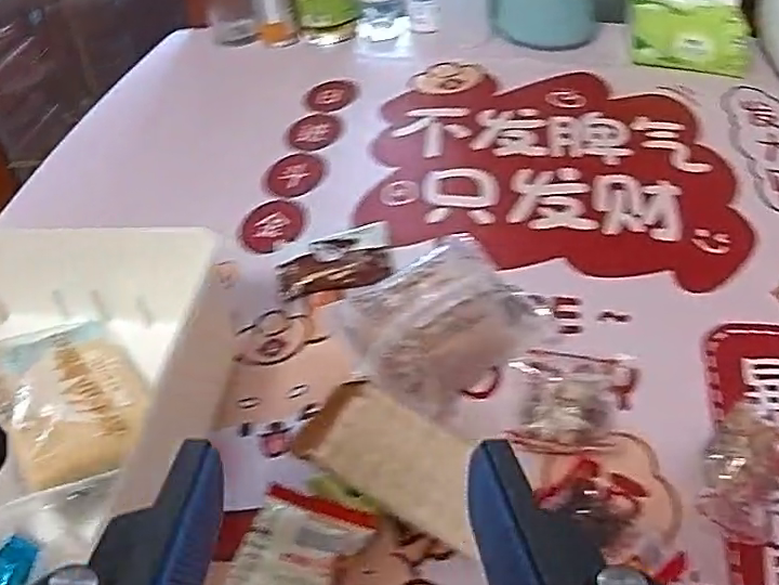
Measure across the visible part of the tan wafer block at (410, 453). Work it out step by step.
Real size: about 5.5 cm
Edge pixels: (379, 509), (429, 419)
Size in pixels = sqrt((429 - 379)^2 + (509 - 419)^2) = 103 px
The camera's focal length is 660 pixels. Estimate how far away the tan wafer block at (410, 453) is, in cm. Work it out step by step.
Depth = focal length * real size / size in pixels = 660 * 5.5 / 103 = 35.2 cm
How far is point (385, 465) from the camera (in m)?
0.33
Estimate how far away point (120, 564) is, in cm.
8.5
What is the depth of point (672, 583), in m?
0.29
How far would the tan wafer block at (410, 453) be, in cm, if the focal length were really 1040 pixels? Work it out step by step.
Depth = focal length * real size / size in pixels = 1040 * 5.5 / 103 = 55.5 cm
